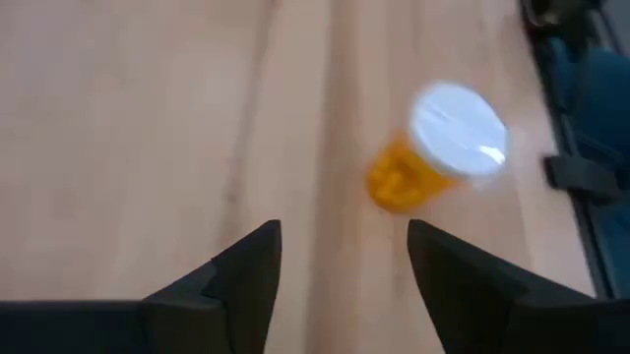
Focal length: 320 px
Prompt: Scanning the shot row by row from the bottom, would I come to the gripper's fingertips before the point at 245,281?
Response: No

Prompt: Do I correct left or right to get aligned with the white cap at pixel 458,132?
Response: Right

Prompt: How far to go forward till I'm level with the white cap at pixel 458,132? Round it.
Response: Roughly 0.04 meters

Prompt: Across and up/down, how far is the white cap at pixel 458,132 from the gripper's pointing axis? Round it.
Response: Right by 0.05 meters, up by 0.03 meters

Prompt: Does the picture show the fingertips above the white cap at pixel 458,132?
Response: No

